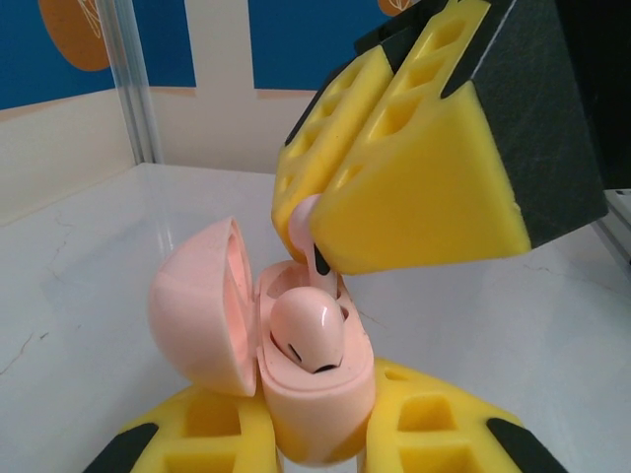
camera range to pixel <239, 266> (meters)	0.092
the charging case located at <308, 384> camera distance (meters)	0.066
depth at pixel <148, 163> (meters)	0.754
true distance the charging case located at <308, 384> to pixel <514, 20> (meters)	0.073
